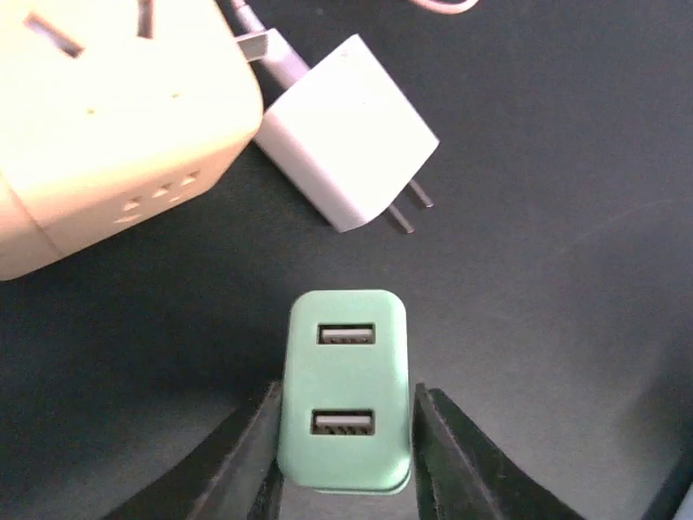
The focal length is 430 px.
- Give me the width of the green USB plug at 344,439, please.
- about 2.6 cm
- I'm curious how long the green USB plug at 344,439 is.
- about 4.2 cm
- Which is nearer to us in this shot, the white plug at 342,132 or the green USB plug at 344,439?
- the green USB plug
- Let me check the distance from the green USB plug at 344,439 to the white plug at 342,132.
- about 7.8 cm
